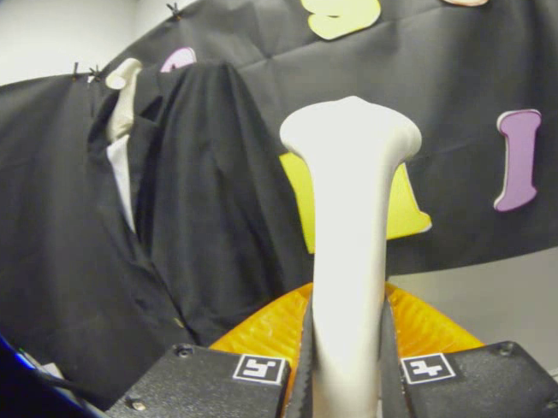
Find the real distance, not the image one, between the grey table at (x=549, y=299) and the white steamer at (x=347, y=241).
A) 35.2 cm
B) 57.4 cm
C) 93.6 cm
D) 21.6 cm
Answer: A
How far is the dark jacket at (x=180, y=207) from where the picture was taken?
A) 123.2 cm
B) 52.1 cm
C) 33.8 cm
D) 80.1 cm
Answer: C
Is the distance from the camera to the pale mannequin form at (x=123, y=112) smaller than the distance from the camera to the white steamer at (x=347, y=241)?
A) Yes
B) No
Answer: B
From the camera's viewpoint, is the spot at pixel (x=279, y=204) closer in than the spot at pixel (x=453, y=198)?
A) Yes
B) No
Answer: A
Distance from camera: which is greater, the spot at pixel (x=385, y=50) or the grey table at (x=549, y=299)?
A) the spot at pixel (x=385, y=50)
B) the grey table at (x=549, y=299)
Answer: A
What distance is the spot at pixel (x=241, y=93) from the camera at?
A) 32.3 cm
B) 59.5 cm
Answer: A
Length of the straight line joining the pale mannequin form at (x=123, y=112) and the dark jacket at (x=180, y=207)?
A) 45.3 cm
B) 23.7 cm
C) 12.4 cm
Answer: B
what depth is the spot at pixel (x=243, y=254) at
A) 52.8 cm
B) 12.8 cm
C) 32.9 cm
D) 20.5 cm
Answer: C
